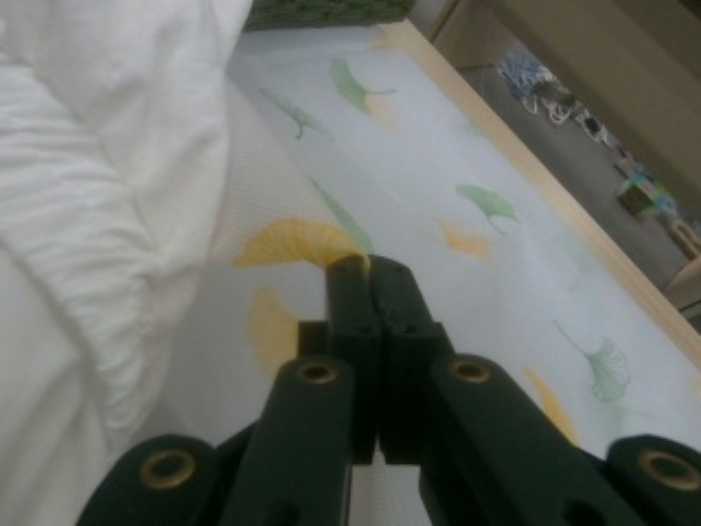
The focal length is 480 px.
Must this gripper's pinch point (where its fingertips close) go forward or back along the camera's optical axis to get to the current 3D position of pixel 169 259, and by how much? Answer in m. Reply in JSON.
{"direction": "forward", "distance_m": 0.027}

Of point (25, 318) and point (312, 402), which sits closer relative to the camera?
point (312, 402)

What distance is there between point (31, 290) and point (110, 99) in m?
0.060

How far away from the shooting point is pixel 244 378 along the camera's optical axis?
0.205 m

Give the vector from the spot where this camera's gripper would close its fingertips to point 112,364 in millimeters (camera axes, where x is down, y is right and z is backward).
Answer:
(20, -64, -8)

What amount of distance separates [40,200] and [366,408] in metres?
0.096

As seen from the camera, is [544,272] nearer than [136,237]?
No

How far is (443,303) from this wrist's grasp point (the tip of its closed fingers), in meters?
0.182

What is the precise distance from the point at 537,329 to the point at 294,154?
0.190 meters

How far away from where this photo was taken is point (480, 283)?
1.020 feet

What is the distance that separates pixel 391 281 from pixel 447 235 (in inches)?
9.10

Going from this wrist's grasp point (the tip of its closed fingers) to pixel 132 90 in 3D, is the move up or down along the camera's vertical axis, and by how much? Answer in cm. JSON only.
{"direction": "up", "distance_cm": 5.8}

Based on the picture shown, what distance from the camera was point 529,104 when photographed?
2113mm

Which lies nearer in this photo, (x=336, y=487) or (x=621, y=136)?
(x=336, y=487)

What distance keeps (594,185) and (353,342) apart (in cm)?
217.1

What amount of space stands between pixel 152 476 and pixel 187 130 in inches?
4.71

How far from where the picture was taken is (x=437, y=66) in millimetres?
447

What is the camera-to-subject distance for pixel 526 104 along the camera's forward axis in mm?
2114

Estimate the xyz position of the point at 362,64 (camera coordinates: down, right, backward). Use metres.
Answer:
(-0.162, 0.009, -0.390)

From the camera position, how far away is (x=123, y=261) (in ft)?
0.416

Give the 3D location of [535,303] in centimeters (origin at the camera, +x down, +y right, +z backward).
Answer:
(2.7, 12.2, -32.5)

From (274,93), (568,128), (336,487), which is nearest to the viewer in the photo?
(336,487)

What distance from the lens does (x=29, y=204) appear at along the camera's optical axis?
0.112 metres

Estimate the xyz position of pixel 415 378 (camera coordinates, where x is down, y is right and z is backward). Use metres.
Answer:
(0.019, 0.010, -0.079)

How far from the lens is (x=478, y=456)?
0.181 feet

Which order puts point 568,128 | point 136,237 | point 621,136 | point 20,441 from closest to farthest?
point 20,441 < point 136,237 < point 621,136 < point 568,128

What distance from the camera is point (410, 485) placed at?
0.705ft
